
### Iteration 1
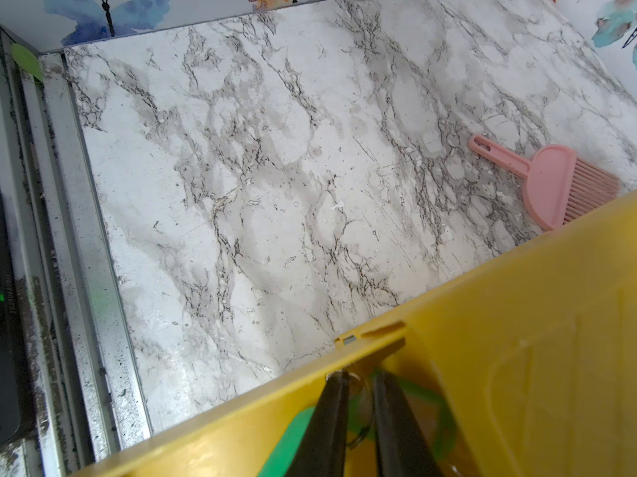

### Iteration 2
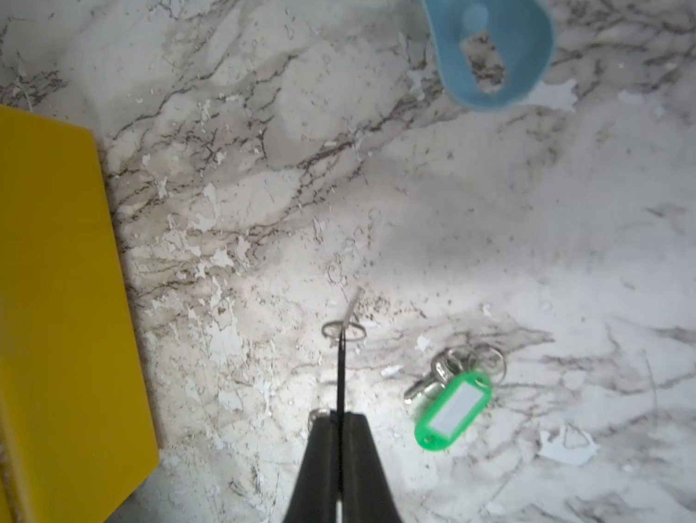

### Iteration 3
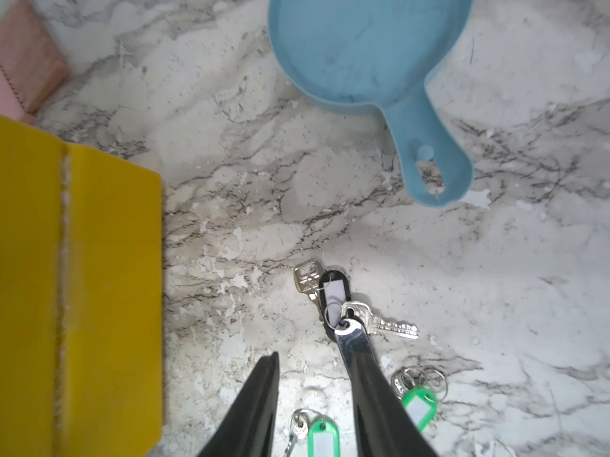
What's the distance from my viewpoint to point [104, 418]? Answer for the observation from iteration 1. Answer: around 26.1 centimeters
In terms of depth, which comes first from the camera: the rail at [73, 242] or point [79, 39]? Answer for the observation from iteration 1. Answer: the rail at [73, 242]
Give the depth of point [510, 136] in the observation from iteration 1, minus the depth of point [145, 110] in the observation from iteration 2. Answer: 16.5 centimeters
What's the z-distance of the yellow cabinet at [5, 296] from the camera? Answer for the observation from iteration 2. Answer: around 12.6 centimeters
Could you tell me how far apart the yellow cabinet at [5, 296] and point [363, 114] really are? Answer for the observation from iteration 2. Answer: around 17.9 centimeters
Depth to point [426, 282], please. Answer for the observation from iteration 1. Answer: around 28.0 centimeters
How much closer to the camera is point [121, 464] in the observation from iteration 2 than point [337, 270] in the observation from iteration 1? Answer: 11.2 centimeters
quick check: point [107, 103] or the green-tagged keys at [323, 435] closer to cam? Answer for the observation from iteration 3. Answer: the green-tagged keys at [323, 435]
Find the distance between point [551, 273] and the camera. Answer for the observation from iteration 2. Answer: around 15.0 centimeters
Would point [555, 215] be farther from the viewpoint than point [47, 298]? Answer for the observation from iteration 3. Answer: yes
